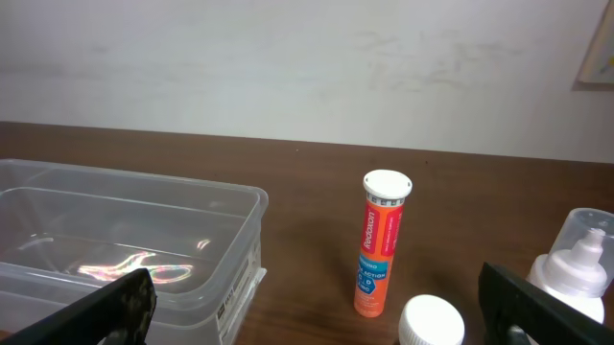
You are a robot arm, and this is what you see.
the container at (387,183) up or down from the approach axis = down
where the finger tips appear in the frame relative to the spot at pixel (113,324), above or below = above
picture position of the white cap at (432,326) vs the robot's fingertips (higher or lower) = lower
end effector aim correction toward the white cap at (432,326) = 0.061m to the right / 0.058m down
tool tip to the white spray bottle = 0.180m
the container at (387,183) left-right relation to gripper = right
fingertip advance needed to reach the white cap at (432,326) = 0.033m
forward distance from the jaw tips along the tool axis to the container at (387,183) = 0.127m
